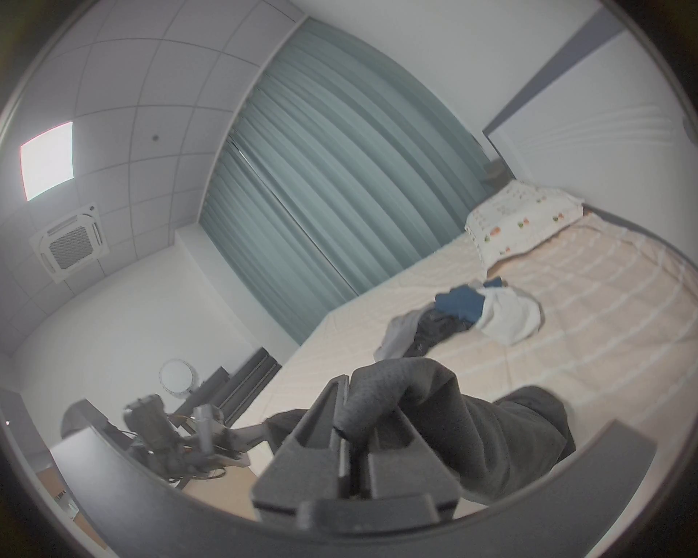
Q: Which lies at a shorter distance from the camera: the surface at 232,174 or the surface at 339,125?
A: surface at 339,125
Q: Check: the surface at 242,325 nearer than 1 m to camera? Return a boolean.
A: False
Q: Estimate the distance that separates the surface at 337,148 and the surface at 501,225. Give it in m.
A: 1.44
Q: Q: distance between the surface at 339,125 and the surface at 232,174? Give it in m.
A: 1.52
